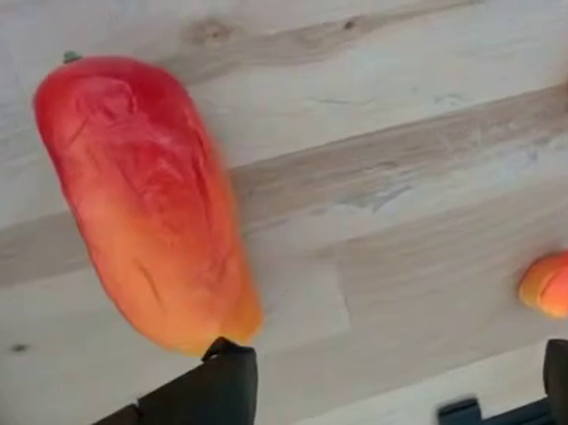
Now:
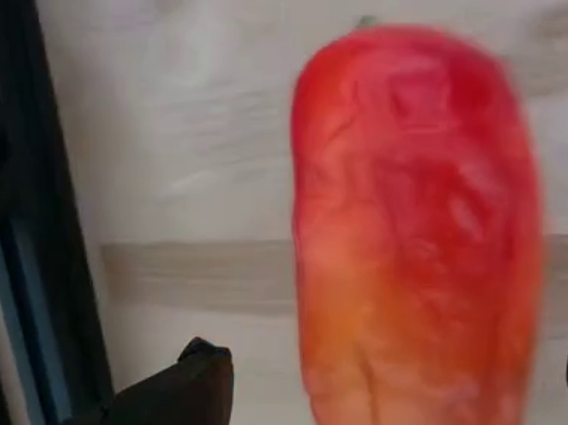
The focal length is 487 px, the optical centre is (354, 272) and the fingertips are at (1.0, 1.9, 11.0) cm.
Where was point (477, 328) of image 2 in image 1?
[197, 227]
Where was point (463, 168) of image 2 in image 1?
[159, 140]
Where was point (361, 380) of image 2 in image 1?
[141, 277]
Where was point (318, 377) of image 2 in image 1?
[115, 285]
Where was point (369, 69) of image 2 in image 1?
[83, 91]
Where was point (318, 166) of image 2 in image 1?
[70, 157]
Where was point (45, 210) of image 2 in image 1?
out of view
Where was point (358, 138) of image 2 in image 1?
[90, 134]
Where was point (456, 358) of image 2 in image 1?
[192, 248]
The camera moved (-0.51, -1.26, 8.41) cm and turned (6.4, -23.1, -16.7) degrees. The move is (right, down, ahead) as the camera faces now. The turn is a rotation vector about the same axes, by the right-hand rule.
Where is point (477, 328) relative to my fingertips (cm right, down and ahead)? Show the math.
Same point in image 1: (197, 227)
Lens distortion: small
Corrected for the turn = (197, 227) rotated by (-6.4, 23.1, 16.7) degrees = (407, 269)
Shift in x = 407 - 477 = -70 px
Pixels from centre = 407 - 354 = 53 px
Depth = (focal length * move right - pixels from centre * move ahead) / shift = (487 * (-0.51) - 53 * 8.41) / (-70) = (-248.37 - 445.73) / (-70) = -694.1 / (-70) = 9.9 cm
Right of the camera = (x - centre x) * depth / focal length = (477 - 354) * 9.9 / 487 = 2.5 cm
Down from the camera = (y - centre y) * depth / focal length = (328 - 272) * 9.9 / 487 = 1.1 cm
Offset = (right, down, depth) - fingertips = (2.5, 1.1, 9.9) - (1.0, 1.9, 11.0) = (1.5, -0.8, -1.1) cm
Between the fingers? maybe
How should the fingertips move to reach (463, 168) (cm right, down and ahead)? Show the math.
Same point in image 1: (159, 140)
Lens distortion: small
Corrected for the turn = (159, 140) rotated by (-6.4, 23.1, 16.7) degrees = (399, 184)
Shift in x = 399 - 463 = -64 px
Pixels from centre = 399 - 354 = 45 px
Depth = (focal length * move right - pixels from centre * move ahead) / shift = (487 * (-0.51) - 45 * 8.41) / (-64) = (-248.37 - 378.45) / (-64) = -626.82 / (-64) = 9.8 cm
Right of the camera = (x - centre x) * depth / focal length = (463 - 354) * 9.8 / 487 = 2.2 cm
Down from the camera = (y - centre y) * depth / focal length = (168 - 272) * 9.8 / 487 = -2.1 cm
Offset = (right, down, depth) - fingertips = (2.2, -2.1, 9.8) - (1.0, 1.9, 11.0) = (1.2, -4.0, -1.2) cm
Between the fingers? no
